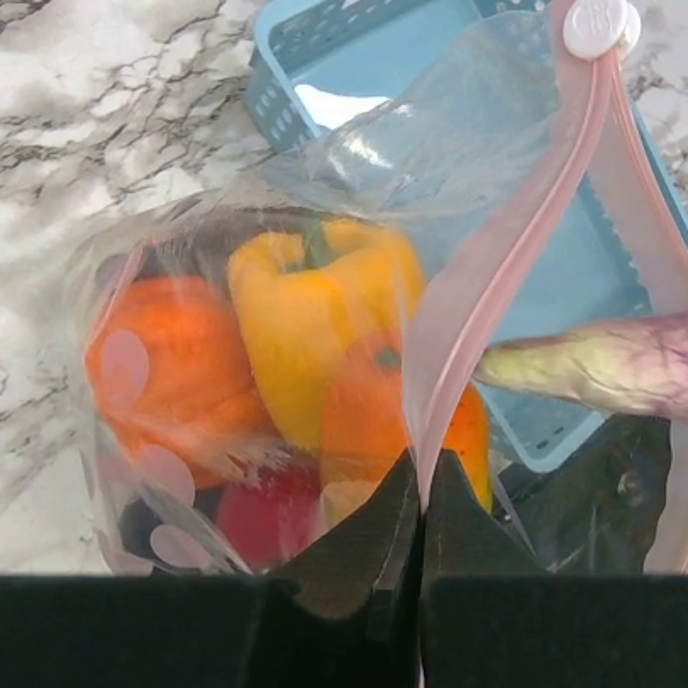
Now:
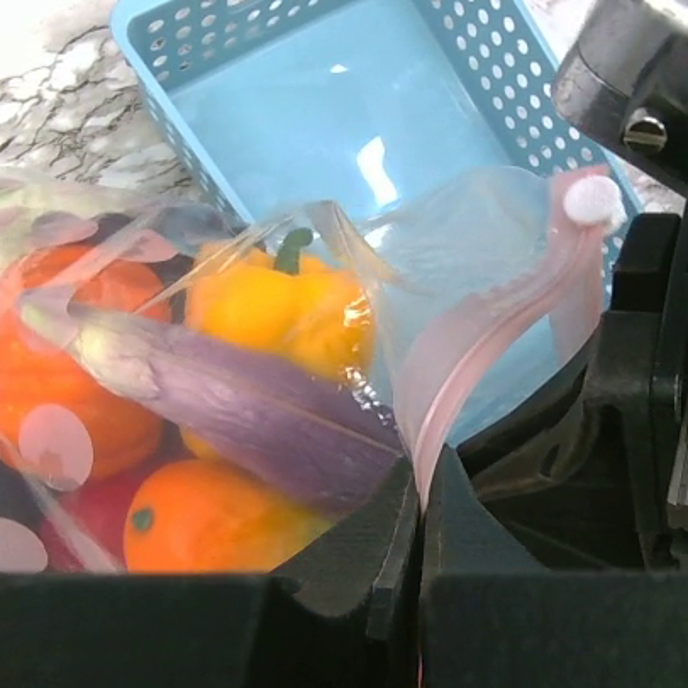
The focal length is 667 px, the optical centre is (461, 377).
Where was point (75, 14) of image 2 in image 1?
[179, 4]
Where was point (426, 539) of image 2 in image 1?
on the gripper
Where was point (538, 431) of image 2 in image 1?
moved
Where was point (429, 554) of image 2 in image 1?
on the gripper
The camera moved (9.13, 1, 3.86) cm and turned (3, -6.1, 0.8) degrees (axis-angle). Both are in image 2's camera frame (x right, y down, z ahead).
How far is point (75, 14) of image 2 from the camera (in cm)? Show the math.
Same point in image 1: (179, 4)
Lens distortion: small
Without the rotation = (179, 4) rotated by (-3, 6.1, -0.8) degrees = (261, 65)
Shift in x = 261 - 75 = 186 px
Pixels from centre = 261 - 461 = -200 px
Depth = (focal length × move right - pixels from centre × move ahead) / shift = (667 × 9.13 - (-200) × 3.86) / 186 = (6089.71 - (-772)) / 186 = 6861.71 / 186 = 36.9 cm
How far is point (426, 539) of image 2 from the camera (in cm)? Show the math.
Same point in image 1: it moves with the camera, so can't triangulate
Depth ≈ 9.3 cm
